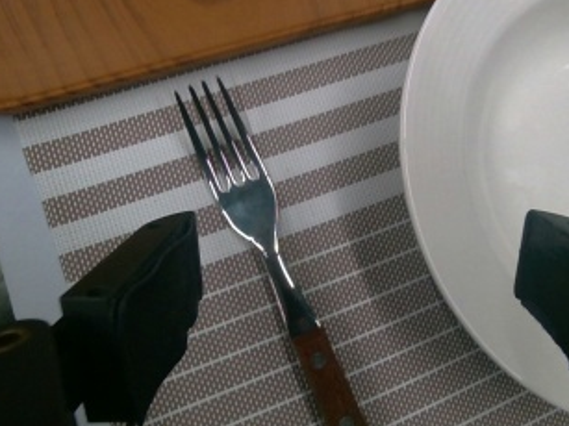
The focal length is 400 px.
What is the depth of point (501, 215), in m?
0.170
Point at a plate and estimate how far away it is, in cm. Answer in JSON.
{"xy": [560, 102], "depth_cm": 18.5}
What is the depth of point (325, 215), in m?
0.172
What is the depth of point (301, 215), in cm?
17.0
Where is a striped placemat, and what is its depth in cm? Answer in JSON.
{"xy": [106, 147], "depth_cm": 16.2}
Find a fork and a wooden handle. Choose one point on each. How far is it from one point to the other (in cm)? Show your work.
Fork: pixel (236, 173), depth ≈ 16.8 cm
Wooden handle: pixel (340, 408), depth ≈ 15.6 cm
Offset in the image plane ≈ 10.2 cm
Depth offset = 16.8 - 15.6 = 1.2 cm
Straight-line distance = √(offset in the image plane² + depth offset²) = √(10.2² + 1.2²) = 10.3 cm
